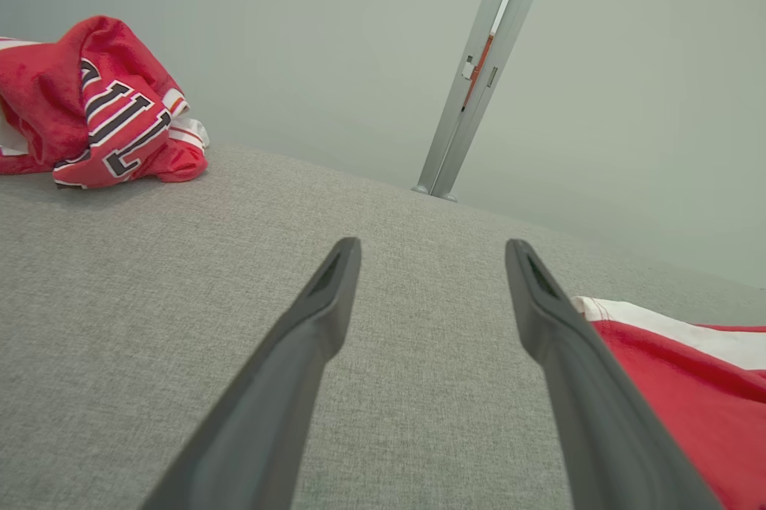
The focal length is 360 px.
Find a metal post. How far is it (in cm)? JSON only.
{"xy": [472, 87], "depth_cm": 66.0}
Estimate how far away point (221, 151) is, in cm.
37.5
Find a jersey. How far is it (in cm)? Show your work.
Location: (86, 110)
Edge pixels: (69, 29), (81, 188)
Size in pixels = sqrt((81 - 69)^2 + (188 - 29)^2) = 159 px
Real size ≈ 10.6 cm
Distance from the camera = focal length * real size / size in pixels = 360 * 10.6 / 159 = 24.0 cm
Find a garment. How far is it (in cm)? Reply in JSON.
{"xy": [747, 413], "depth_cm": 25.4}
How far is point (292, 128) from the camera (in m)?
0.68
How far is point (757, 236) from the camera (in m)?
0.86
